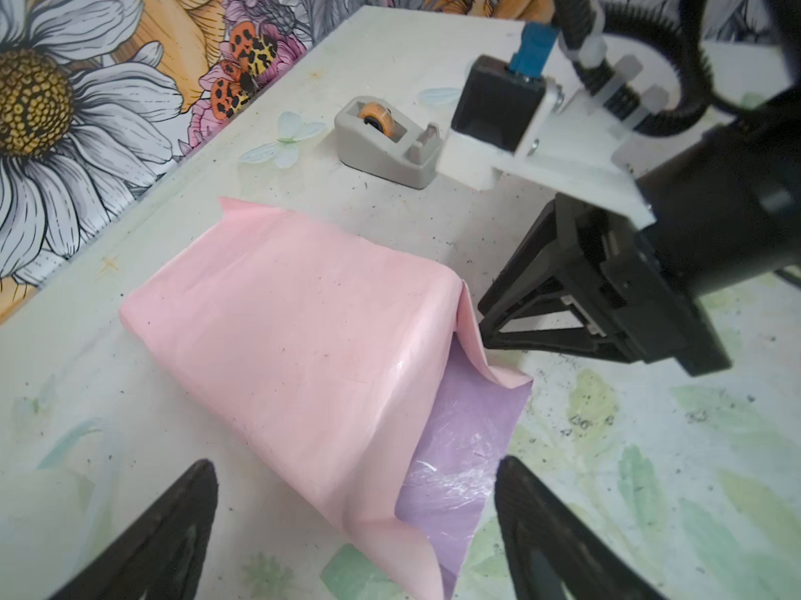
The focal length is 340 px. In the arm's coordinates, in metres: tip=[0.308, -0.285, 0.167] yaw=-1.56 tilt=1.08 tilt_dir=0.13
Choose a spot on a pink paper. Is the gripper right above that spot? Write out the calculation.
Pink paper: pixel (297, 323)
Going straight down, the gripper lands at: (406, 512)
Error right in the picture ~ -0.052 m
Error up in the picture ~ 0.092 m
Picture right, in the arm's axes = (cos(yaw), sin(yaw)) = (cos(-1.56), sin(-1.56)) = (0.011, -1.000)
Picture up, in the arm's axes = (-sin(yaw), cos(yaw)) = (1.000, 0.011)
Move = error right * picture right + error up * picture up = -0.052 * (0.011, -1.000) + 0.092 * (1.000, 0.011) = (0.091, 0.053) m
Goal = tip + move = (0.308, -0.285) + (0.091, 0.053) = (0.399, -0.232) m
Distance to move = sqrt(0.091**2 + 0.053**2) = 0.105 m
Lined up (within 0.02 m)? 0.105 >= 0.02, so no
